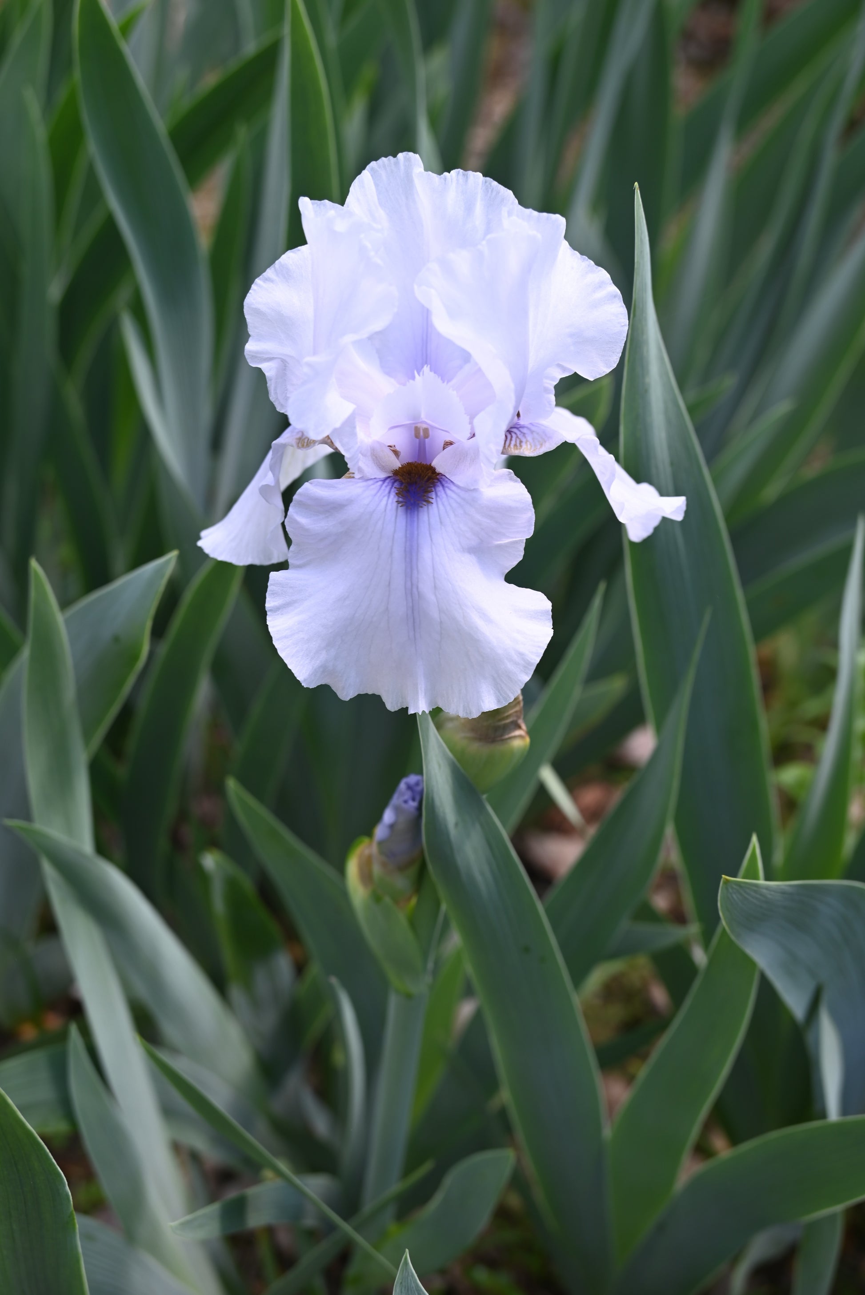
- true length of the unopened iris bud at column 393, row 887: 5.8 cm.
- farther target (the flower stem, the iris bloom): The flower stem.
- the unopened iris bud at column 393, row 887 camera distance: 44.5 cm.
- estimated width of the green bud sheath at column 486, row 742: 2.1 cm.
